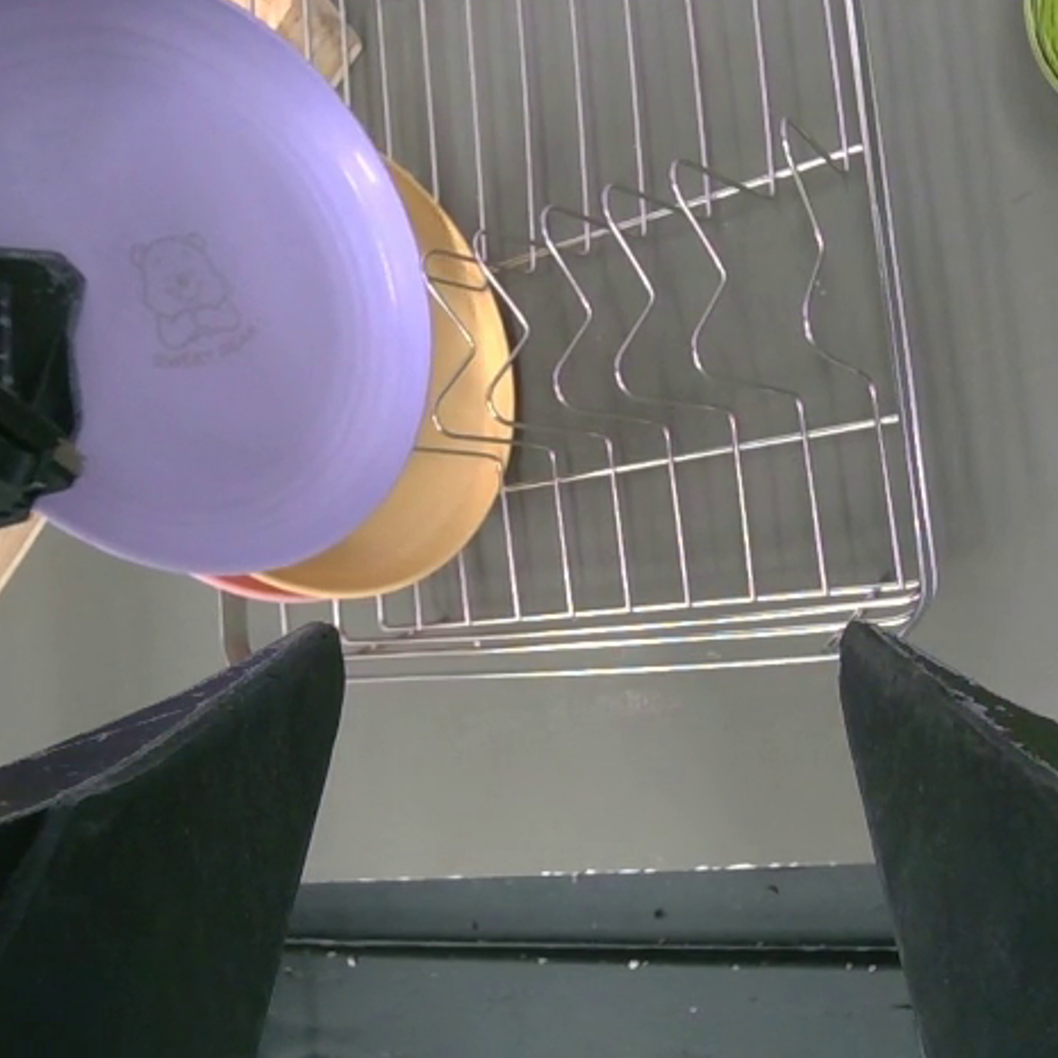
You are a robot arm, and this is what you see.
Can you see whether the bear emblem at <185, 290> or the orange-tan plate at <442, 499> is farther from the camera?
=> orange-tan plate
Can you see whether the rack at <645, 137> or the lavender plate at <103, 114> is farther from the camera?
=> rack
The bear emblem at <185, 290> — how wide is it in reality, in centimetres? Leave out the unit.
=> 2.8
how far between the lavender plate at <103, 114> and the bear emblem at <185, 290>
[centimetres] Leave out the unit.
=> 5.8
